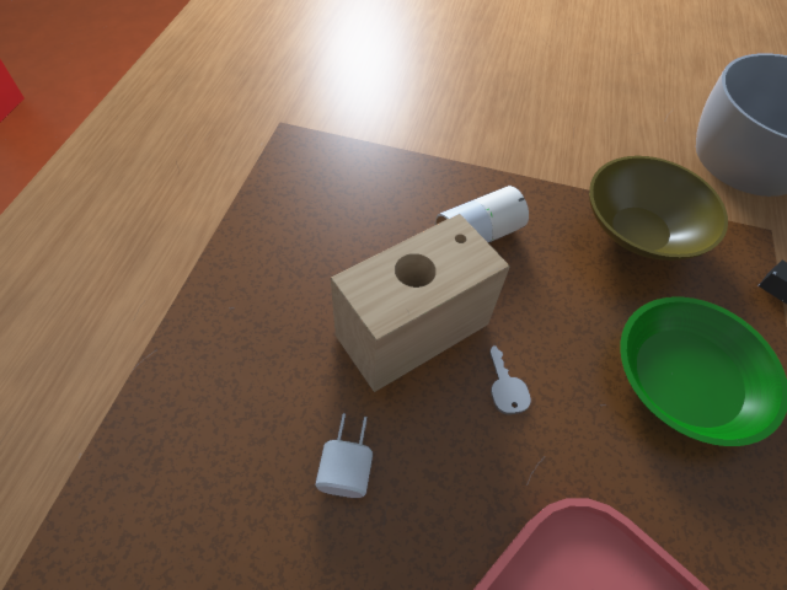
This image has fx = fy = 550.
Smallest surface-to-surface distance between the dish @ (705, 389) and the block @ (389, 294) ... 8.2 centimeters
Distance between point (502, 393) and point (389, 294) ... 10.2 centimeters
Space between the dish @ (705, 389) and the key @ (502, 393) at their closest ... 5.9 centimeters
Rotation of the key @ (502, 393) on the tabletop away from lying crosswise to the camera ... 79 deg
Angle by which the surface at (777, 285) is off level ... 89 deg
